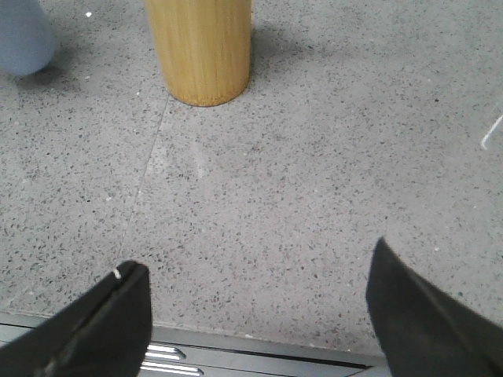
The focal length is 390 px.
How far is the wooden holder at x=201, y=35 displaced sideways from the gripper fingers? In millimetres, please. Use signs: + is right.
-38
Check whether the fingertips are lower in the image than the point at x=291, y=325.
no
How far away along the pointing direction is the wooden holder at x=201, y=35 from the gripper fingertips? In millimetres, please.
196
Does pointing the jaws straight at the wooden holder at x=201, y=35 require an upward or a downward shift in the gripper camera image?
up
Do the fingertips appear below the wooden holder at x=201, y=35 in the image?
yes
